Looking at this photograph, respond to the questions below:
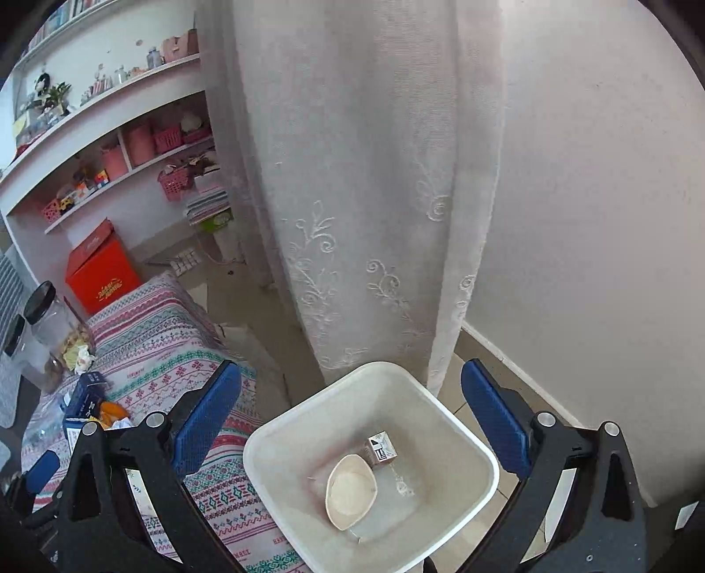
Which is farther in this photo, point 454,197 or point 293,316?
point 293,316

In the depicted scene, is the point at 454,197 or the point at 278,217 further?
the point at 278,217

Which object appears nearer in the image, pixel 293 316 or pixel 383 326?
pixel 383 326

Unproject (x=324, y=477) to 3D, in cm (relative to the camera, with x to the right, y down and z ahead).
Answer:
(-5.4, 35.1, 41.4)

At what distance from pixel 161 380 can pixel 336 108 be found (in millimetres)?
401

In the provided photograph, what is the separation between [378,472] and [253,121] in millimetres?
503

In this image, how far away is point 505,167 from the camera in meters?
0.327

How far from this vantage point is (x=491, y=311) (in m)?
0.481

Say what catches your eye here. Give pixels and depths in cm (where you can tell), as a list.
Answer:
- noodle cup [353,489]: 36.3 cm
- white bin [273,445]: 27.8 cm
- small carton [381,448]: 37.5 cm
- bare wall [595,221]
- lace curtain [361,199]

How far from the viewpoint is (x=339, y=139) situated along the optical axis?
151 mm

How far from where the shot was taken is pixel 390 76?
115 millimetres

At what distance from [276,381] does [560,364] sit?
0.578 metres

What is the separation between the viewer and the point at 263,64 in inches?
4.37

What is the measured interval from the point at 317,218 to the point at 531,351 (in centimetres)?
46.2

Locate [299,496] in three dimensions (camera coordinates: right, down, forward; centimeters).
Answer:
(-8.5, 32.9, 33.0)

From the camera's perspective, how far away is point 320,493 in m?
0.385

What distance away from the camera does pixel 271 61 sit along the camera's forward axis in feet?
0.362

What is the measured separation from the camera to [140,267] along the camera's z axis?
38.46 inches
